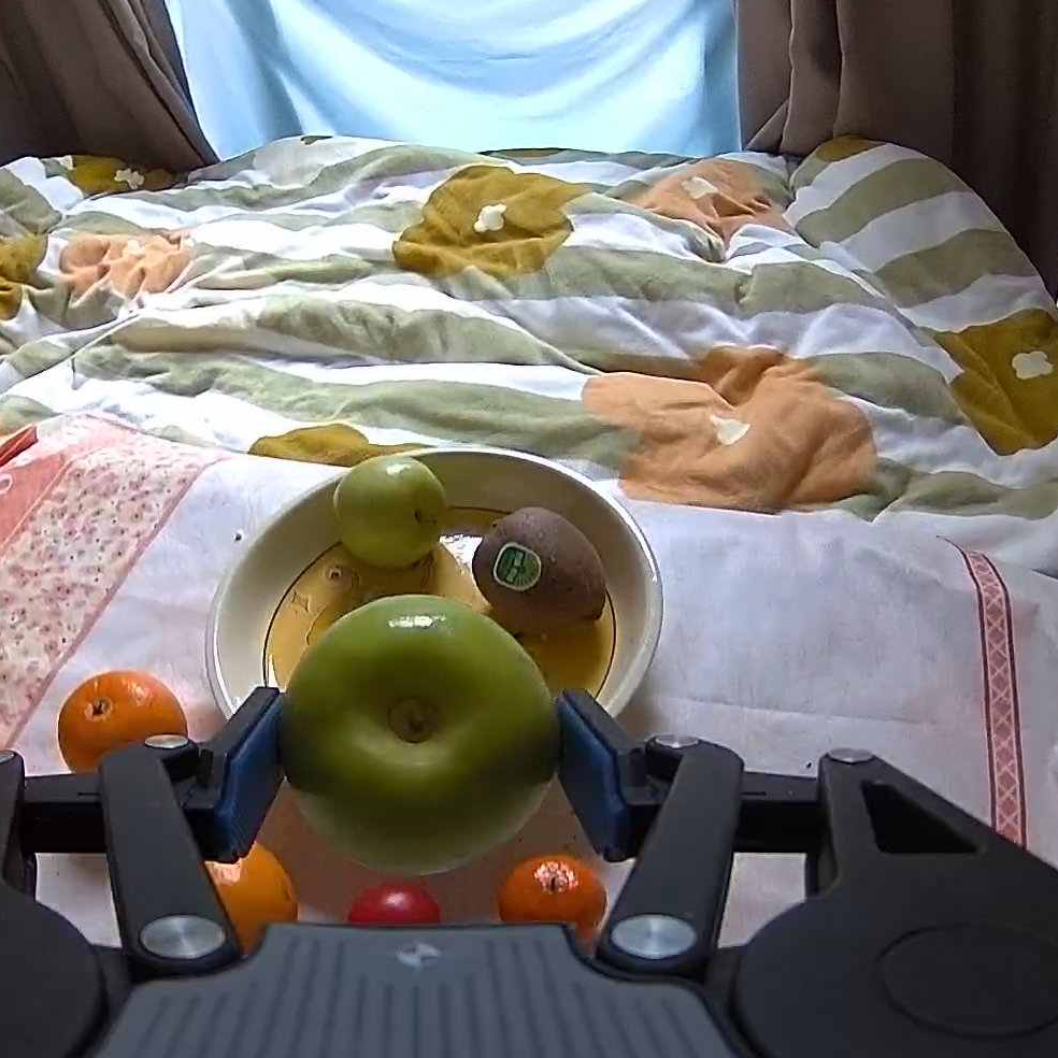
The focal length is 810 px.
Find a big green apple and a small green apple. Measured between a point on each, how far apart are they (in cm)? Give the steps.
Big green apple: pixel (417, 731), depth ≈ 12.1 cm
Small green apple: pixel (388, 510), depth ≈ 37.2 cm
Difference across the image ≈ 3.8 cm
Depth difference = 37.2 - 12.1 = 25.1 cm
Distance = sqrt(difference across the image^2 + depth difference^2) = sqrt(3.8^2 + 25.1^2) = 25.4 cm
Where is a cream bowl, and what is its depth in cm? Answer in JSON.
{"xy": [630, 595], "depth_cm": 33.9}
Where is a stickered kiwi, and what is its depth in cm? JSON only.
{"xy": [537, 568], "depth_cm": 33.3}
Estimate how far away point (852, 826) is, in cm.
7.2
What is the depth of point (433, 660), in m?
0.122
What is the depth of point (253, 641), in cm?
36.8
